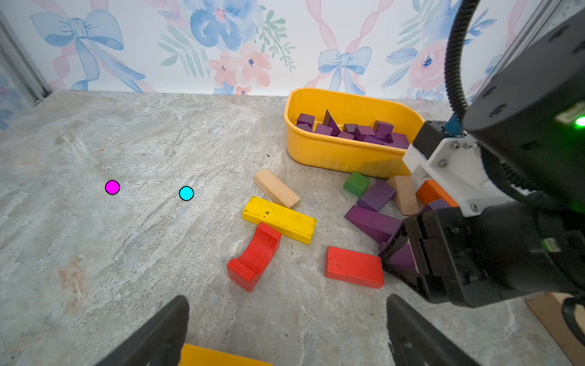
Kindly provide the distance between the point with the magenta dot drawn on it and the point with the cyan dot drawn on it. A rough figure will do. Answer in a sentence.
They're about 10 cm apart.
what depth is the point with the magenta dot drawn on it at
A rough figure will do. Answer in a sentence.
The point with the magenta dot drawn on it sits about 28 cm away.
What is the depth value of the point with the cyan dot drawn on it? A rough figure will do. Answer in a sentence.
The camera is 28 cm from the point with the cyan dot drawn on it.
